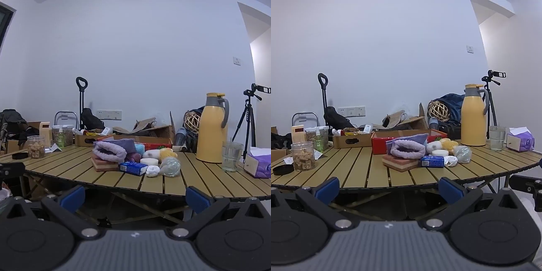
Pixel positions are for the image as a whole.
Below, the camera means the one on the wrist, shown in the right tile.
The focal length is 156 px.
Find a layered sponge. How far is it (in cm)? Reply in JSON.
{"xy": [401, 164], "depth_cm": 44.3}
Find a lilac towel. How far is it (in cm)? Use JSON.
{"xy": [407, 149], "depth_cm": 47.1}
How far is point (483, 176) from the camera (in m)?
0.36
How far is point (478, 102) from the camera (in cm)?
65.5
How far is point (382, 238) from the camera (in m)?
0.05
